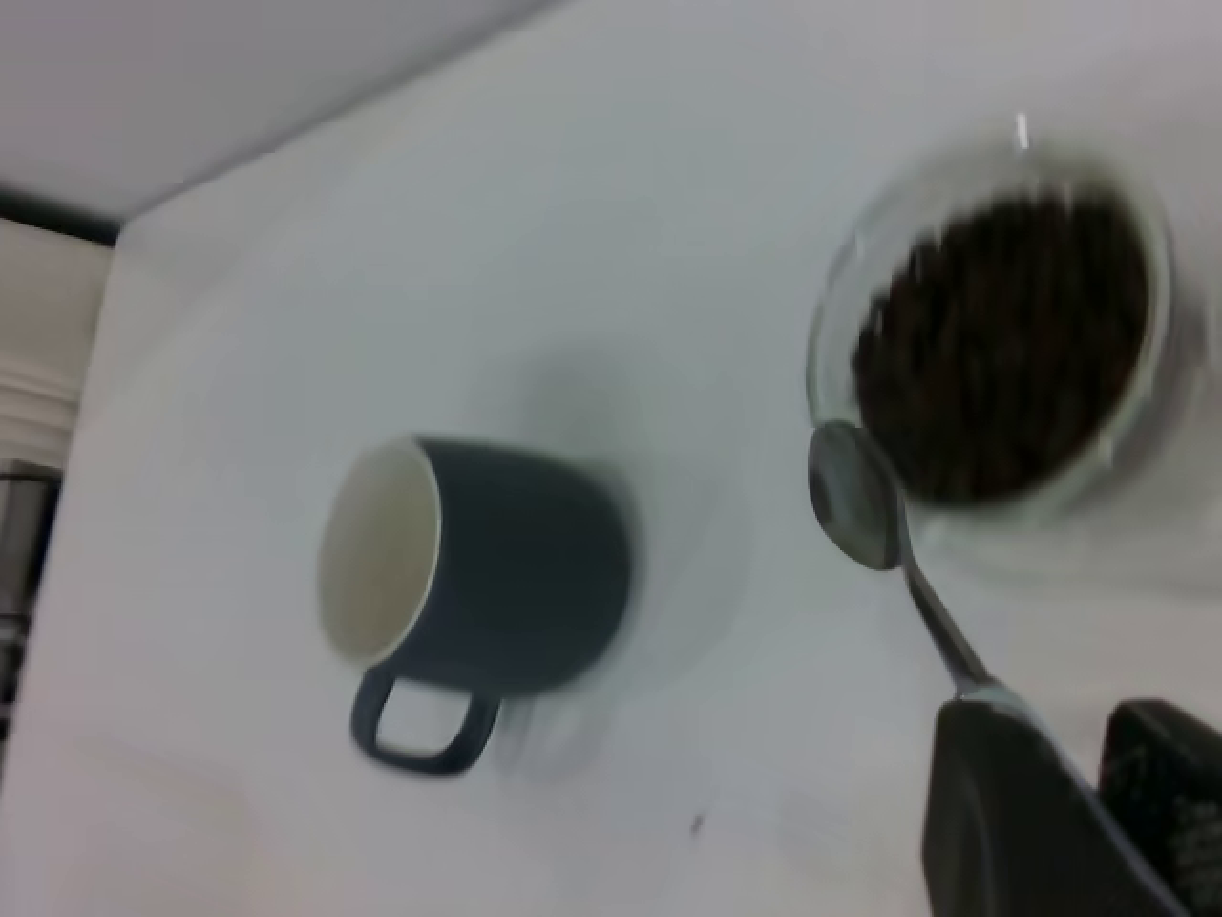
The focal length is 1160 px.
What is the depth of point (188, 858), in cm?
63.2
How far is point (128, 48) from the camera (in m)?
0.652
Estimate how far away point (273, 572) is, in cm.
63.2
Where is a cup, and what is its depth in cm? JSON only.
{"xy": [478, 562], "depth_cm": 38.2}
